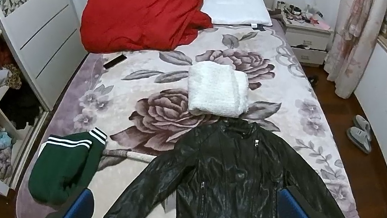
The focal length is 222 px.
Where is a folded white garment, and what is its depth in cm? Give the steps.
Location: (216, 93)
Edge pixels: (188, 86), (248, 91)
Size in the image = sqrt((248 - 188)**2 + (91 - 86)**2) = 60 px
Actual size ~ 27.8 cm
Distance from the camera = focal length * actual size / size in the image = 222 * 27.8 / 60 = 102.9 cm
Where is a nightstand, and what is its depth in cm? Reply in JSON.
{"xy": [307, 35], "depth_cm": 167.3}
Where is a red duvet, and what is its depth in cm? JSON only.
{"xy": [143, 9], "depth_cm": 135.5}
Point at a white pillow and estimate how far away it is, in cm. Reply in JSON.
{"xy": [235, 9], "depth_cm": 155.7}
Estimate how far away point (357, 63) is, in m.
1.36
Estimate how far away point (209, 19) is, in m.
1.50
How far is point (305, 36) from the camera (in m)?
1.69
